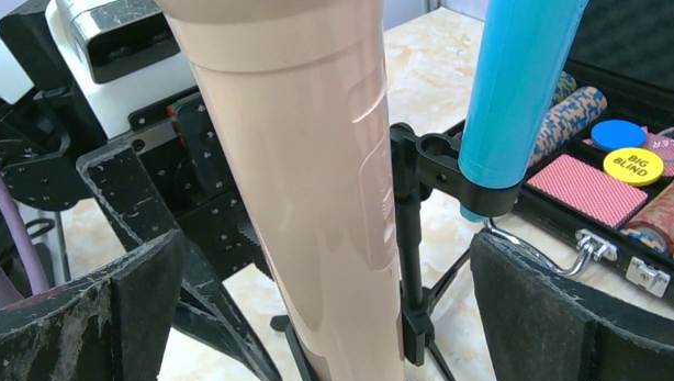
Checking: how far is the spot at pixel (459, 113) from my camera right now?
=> roughly 60.6 cm
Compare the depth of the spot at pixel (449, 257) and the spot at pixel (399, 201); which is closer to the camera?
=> the spot at pixel (399, 201)
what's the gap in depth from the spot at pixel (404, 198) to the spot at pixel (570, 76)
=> roughly 26.9 cm
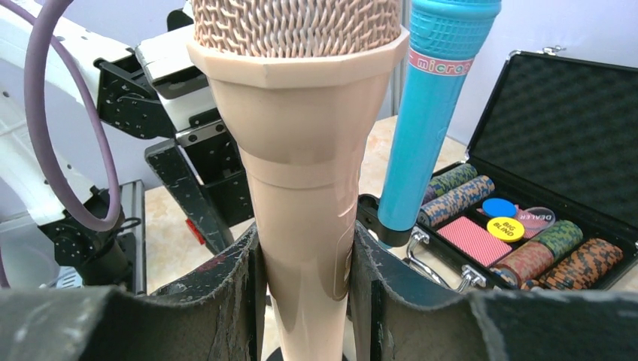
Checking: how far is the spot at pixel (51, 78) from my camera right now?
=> roughly 29.9 cm
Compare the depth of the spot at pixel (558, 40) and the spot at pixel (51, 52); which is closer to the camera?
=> the spot at pixel (51, 52)
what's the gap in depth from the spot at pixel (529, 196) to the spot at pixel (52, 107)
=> roughly 9.2 cm
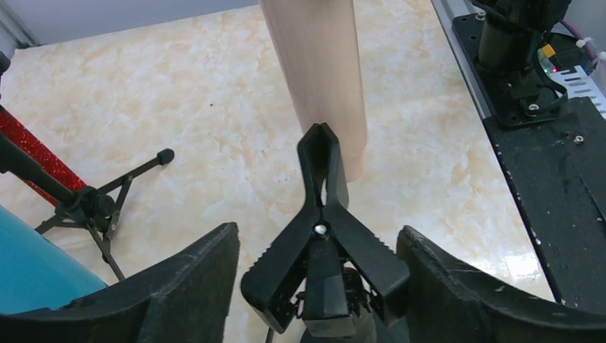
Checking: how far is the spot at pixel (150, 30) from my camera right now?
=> roughly 64.3 cm
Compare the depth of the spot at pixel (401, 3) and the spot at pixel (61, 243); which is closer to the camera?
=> the spot at pixel (61, 243)
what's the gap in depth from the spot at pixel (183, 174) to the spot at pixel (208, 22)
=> roughly 18.0 cm
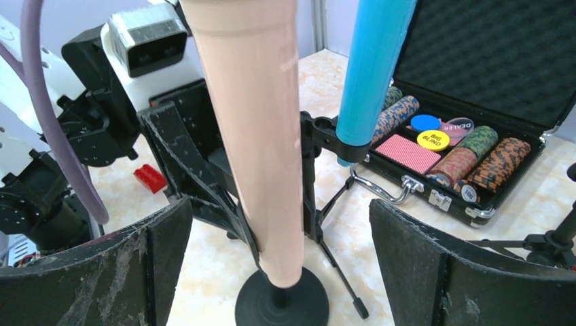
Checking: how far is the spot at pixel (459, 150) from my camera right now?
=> roughly 44.2 cm
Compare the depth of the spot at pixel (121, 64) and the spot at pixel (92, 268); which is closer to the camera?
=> the spot at pixel (92, 268)
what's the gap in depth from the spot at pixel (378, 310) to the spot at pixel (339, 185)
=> roughly 14.8 cm
